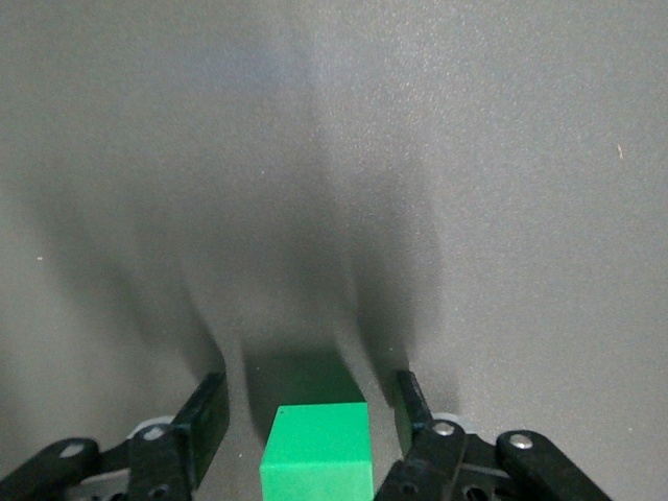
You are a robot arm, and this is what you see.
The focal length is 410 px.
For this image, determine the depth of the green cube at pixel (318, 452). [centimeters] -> Around 13 cm.
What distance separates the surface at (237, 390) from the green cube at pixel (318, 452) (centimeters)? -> approx 4 cm
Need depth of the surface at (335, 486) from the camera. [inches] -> Somewhere near 5 in.
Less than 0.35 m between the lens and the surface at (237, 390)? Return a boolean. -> True
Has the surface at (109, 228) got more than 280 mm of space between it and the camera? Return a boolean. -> False
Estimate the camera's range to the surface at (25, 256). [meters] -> The camera is 0.15 m from the surface at (25, 256).
